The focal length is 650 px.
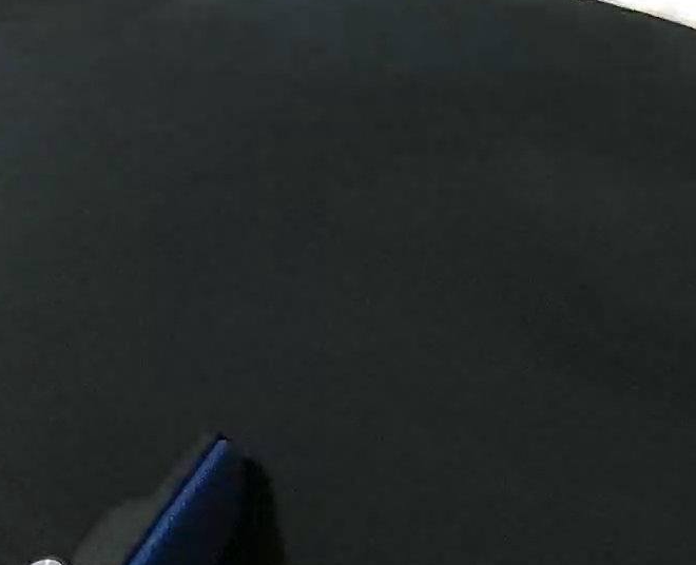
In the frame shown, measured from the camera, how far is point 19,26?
25.6cm

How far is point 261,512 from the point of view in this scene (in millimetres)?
118

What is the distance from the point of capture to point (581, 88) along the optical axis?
15.7 centimetres

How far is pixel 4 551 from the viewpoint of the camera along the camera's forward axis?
12.2 centimetres

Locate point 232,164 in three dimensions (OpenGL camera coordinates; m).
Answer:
(-0.032, 0.031, -0.171)

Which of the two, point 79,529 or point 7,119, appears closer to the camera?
point 79,529

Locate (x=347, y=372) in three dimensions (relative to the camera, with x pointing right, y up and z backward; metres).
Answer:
(0.000, -0.018, -0.131)

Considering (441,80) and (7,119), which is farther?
(7,119)

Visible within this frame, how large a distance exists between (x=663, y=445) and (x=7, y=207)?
0.626 ft

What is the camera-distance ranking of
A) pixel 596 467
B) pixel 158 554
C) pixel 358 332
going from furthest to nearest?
pixel 358 332 > pixel 596 467 > pixel 158 554

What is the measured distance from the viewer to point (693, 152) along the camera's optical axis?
140mm

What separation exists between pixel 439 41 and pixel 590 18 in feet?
0.150

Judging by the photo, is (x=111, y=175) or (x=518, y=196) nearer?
(x=518, y=196)

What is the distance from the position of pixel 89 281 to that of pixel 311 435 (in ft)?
0.249

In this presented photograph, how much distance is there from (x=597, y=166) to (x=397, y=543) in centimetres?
9.8

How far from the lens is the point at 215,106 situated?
18.5 cm

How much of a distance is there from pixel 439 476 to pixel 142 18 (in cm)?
20.1

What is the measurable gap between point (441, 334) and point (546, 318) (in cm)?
2.2

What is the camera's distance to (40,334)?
155mm

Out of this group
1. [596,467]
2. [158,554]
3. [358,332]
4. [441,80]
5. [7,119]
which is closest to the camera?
[158,554]

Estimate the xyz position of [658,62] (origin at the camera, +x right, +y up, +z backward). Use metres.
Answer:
(0.082, 0.061, -0.155)

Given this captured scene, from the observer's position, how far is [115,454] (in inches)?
5.21

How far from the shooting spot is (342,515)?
11.5 centimetres
